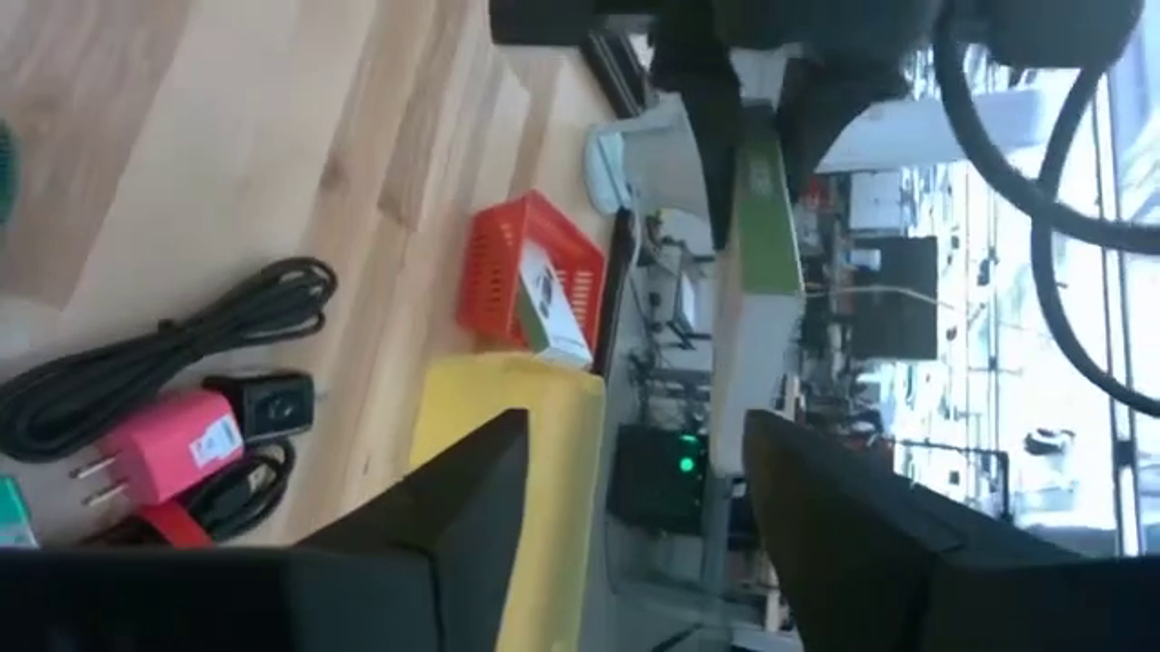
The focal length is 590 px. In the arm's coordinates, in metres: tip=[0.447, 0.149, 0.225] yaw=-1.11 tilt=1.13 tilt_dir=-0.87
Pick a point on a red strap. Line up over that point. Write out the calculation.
Red strap: pixel (167, 515)
Going straight down, the gripper lands at: (20, 337)
Offset right in the image ≈ 0.032 m
Offset up in the image ≈ -0.078 m
Image right, in the arm's axes = (cos(yaw), sin(yaw)) = (cos(-1.11), sin(-1.11)) = (0.445, -0.896)
Image up, in the arm's axes = (-sin(yaw), cos(yaw)) = (0.896, 0.445)
Move = offset right × image right + offset up × image up = 0.032 × (0.445, -0.896) + (-0.078) × (0.896, 0.445) = (-0.056, -0.063) m
New position = tip + move = (0.447, 0.149) + (-0.056, -0.063) = (0.391, 0.086) m
Distance to move = √((-0.056)² + (-0.063)²) = 0.084 m
Already lined up (within 0.02 m)? 0.084 ≥ 0.02, so no
